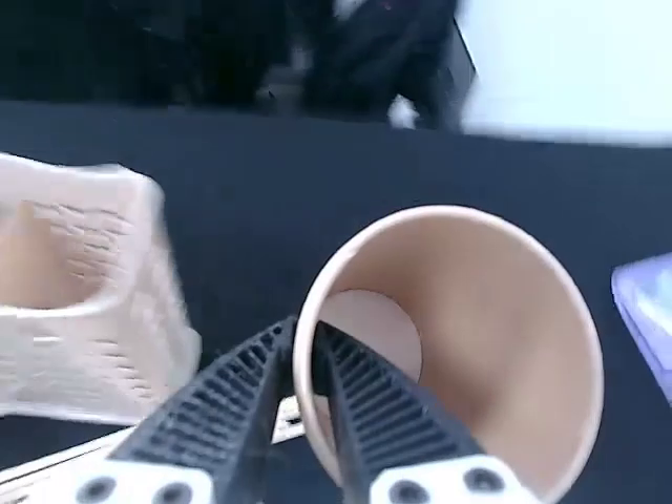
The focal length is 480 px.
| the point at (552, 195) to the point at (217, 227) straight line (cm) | 29 |
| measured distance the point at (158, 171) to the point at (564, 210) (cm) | 35 |
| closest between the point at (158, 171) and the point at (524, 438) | point at (524, 438) |
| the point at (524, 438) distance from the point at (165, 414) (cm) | 10 |
